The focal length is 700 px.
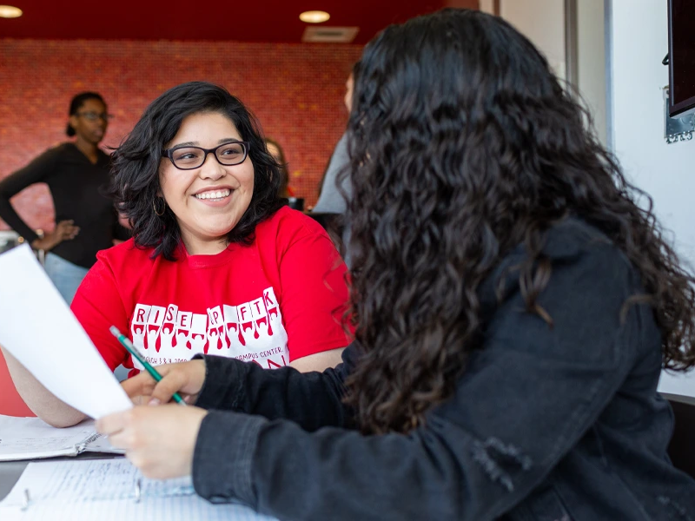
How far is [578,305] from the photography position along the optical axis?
0.68 meters

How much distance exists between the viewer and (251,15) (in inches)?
252

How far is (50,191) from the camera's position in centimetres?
386

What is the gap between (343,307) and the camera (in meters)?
1.26

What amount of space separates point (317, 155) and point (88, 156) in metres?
3.94

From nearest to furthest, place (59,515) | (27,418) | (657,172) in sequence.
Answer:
(59,515) → (27,418) → (657,172)

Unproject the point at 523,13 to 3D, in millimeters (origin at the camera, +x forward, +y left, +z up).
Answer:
(3888, -979, 1376)

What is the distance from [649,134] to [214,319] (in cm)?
136

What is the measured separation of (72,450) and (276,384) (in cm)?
33

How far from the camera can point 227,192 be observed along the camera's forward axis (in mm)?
1574

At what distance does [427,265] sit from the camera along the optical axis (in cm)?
77

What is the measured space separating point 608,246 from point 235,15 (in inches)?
245

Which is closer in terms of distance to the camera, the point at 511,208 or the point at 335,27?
the point at 511,208

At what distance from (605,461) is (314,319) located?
75cm

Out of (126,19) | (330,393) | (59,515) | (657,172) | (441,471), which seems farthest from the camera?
(126,19)

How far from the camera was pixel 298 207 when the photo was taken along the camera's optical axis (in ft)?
9.93

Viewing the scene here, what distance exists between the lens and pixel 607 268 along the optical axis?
2.31ft

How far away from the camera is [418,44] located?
30.8 inches

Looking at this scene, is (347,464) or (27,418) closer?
(347,464)

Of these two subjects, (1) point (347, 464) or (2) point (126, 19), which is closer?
(1) point (347, 464)

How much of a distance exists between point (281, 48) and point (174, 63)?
1162mm

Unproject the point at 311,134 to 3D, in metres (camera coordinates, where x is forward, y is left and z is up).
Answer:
(7.56, 0.39, 1.38)

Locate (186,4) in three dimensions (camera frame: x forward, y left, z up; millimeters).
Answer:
(6013, 1399, 2220)
